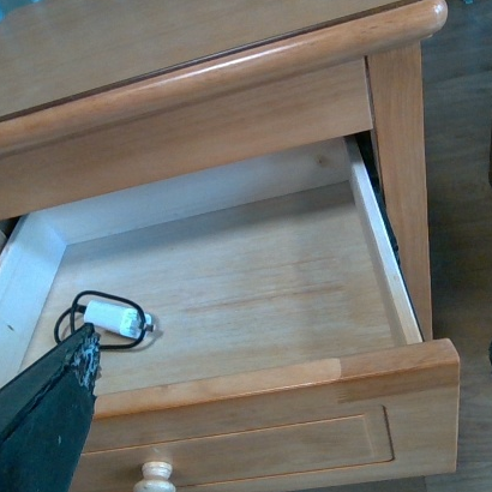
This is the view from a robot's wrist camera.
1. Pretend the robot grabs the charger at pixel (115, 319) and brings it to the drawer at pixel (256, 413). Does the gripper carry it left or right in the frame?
right
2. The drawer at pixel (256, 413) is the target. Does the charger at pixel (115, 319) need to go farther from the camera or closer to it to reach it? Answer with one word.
closer
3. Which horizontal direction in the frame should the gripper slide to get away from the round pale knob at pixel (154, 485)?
right
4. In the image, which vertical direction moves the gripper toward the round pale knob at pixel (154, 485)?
down
